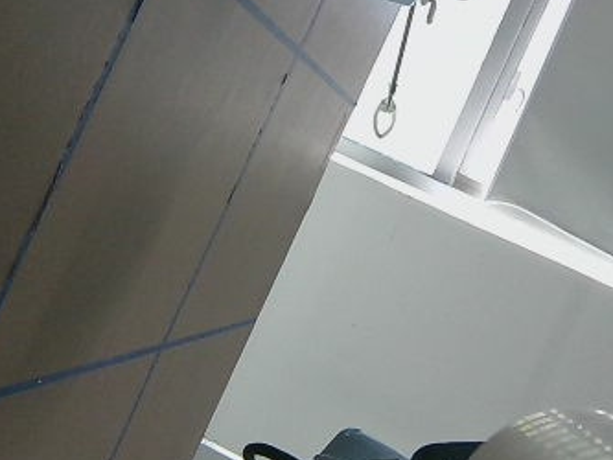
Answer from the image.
Q1. How far from the camera would you say pixel (300, 164) is, in cm?
A1. 128 centimeters

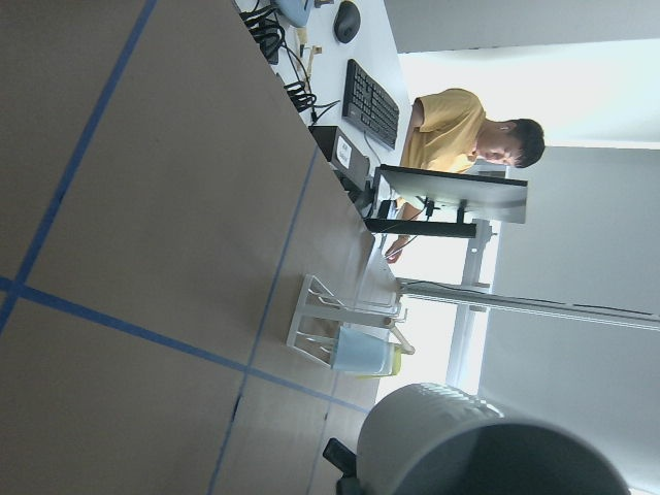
Q2. How far from the camera would you say pixel (152, 404) is, in cm?
A2. 53 centimeters

